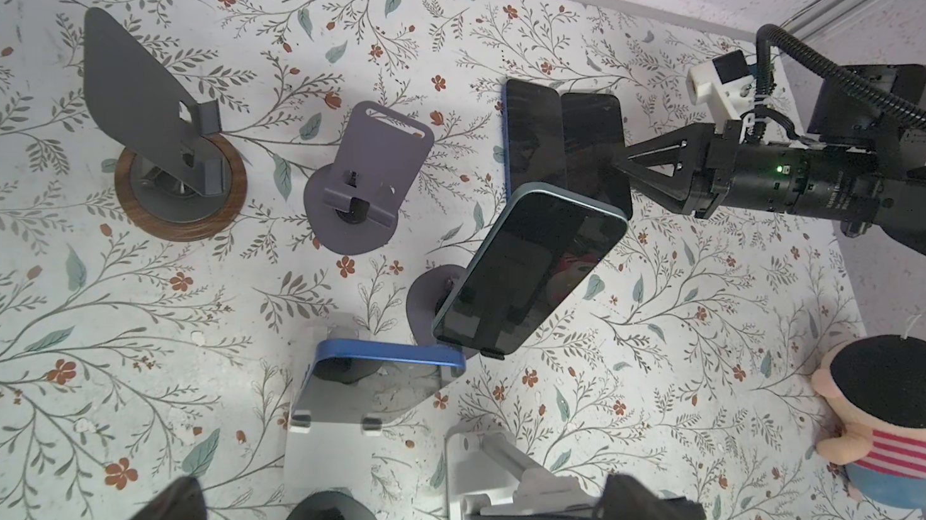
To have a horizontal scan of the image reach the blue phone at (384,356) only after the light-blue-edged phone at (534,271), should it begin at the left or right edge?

right

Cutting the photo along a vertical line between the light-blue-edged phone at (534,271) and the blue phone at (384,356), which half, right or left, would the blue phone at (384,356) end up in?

left

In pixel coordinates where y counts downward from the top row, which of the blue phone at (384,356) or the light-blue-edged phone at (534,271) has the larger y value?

the blue phone

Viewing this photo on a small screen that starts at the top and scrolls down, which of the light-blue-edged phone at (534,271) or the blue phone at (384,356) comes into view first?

the light-blue-edged phone

